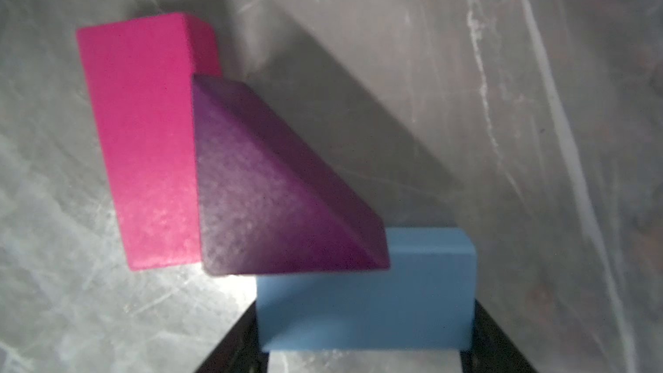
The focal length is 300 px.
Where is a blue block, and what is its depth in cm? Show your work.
Position in the image: (408, 305)
Endpoints: (257, 290), (474, 288)
Span in the image = √((474 − 257)² + (290 − 288)²) = 217 px
Physical span ≈ 5.8 cm
Depth = focal length × physical span / span in the image = 300 × 5.8 / 217 = 8.0 cm
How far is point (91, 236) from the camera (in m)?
0.093
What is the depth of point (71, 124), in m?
0.089
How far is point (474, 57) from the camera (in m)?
0.087
